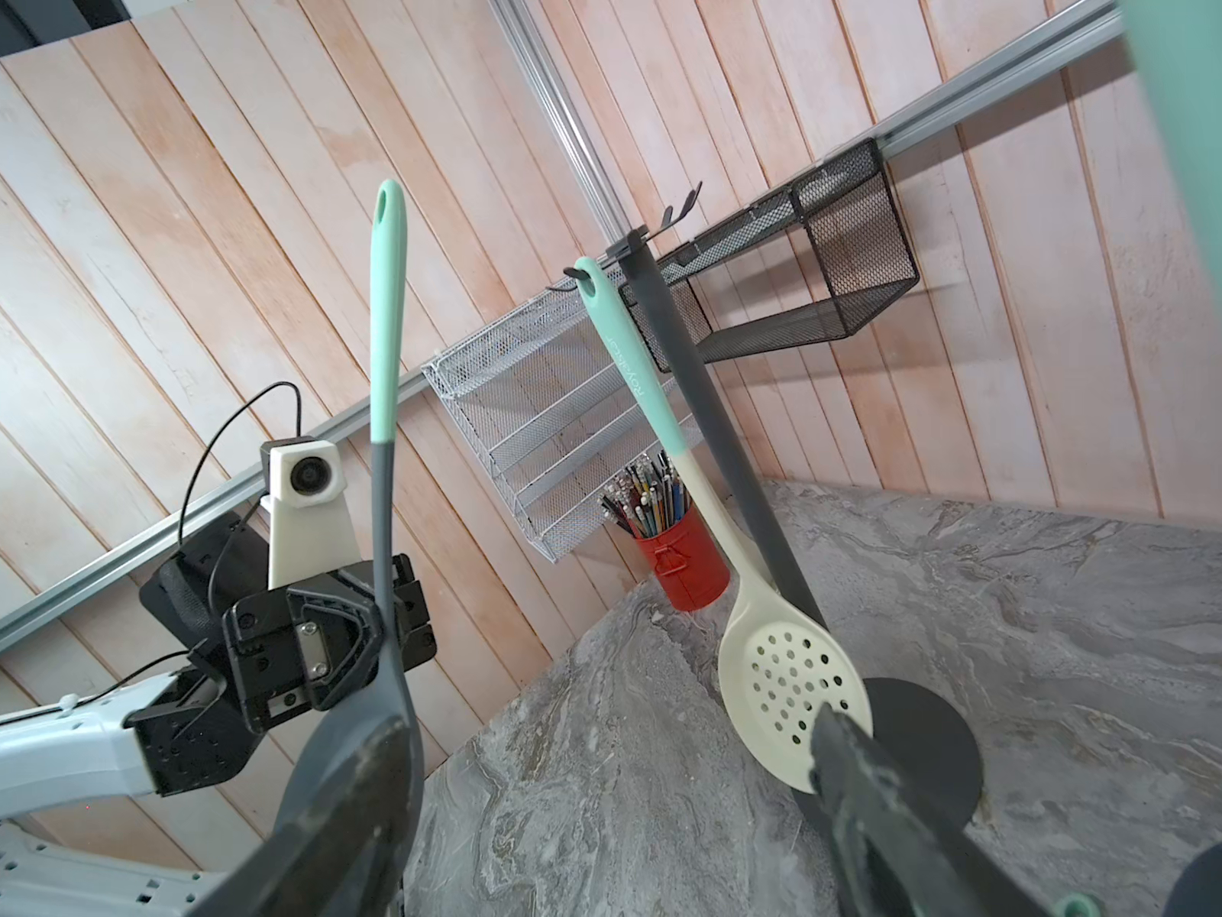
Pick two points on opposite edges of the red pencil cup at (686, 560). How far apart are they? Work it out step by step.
Real span ≈ 11.3 cm
Edges: (668, 529), (711, 602)
Apparent span = √((711 − 668)² + (602 − 529)²) = 85 px
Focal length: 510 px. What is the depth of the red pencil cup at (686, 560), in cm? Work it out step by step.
Distance from the camera = focal length × real span ÷ apparent span = 510 × 11.3 ÷ 85 = 67.8 cm
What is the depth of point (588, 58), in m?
0.758
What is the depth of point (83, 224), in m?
0.589
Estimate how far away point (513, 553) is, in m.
0.796
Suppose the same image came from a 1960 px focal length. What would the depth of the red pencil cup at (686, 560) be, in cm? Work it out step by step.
Distance from the camera = focal length × real span ÷ apparent span = 1960 × 11.3 ÷ 85 = 260.6 cm
